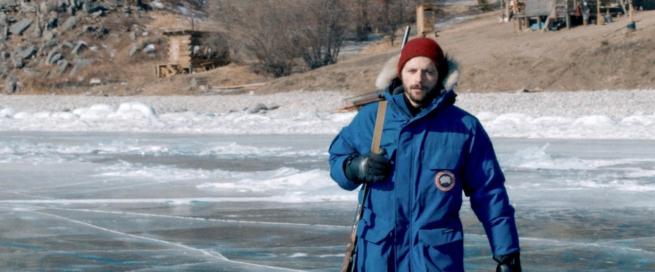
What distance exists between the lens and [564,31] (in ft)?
139

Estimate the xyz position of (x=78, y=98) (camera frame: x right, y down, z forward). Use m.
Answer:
(-9.51, -1.44, 38.89)

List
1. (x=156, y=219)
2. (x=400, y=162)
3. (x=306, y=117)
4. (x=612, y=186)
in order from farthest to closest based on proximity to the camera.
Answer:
(x=306, y=117), (x=612, y=186), (x=156, y=219), (x=400, y=162)

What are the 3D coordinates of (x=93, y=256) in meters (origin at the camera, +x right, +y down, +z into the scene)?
(-1.69, 0.87, 7.36)

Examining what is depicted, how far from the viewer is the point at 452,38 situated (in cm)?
4670

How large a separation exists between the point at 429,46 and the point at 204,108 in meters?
29.0

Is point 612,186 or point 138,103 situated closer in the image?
point 612,186

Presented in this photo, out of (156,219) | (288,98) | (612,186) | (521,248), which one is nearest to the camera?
(521,248)

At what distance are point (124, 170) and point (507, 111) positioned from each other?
15220 mm

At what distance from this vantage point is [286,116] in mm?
26262

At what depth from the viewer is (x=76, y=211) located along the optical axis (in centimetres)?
973

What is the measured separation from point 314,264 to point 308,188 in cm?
426

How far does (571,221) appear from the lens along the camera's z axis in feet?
29.0

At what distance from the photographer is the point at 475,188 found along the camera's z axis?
3810 millimetres

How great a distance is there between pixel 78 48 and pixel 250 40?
10906 millimetres

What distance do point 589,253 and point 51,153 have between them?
425 inches

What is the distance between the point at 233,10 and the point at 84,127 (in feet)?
70.8

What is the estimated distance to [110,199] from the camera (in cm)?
1074

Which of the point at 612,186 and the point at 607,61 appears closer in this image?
the point at 612,186

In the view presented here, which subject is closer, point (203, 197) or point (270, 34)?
point (203, 197)

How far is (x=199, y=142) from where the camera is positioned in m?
18.4

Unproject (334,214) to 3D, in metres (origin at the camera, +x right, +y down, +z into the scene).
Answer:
(0.07, 0.73, 9.53)

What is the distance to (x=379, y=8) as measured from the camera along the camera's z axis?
2122 inches
